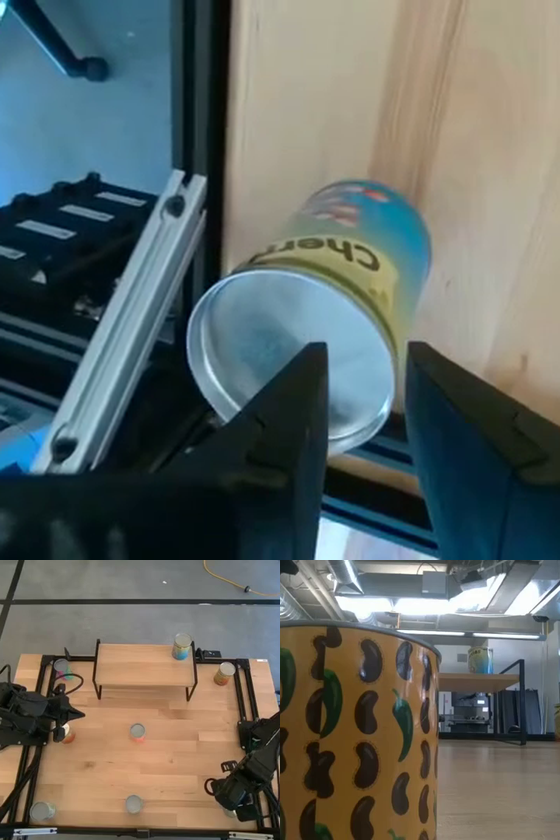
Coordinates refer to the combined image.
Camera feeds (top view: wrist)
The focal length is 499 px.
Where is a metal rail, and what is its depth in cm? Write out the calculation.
Location: (126, 343)
Edges: (103, 316), (155, 340)
Apparent size = √((155 − 103)² + (340 − 316)²) = 57 px
True size ≈ 2.5 cm
Depth = focal length × true size / apparent size = 499 × 2.5 / 57 = 21.9 cm
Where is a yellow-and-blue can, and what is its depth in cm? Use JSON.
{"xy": [336, 296], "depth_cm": 13.5}
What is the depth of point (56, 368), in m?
0.312
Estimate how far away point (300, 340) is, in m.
0.147
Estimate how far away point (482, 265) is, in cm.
22.1
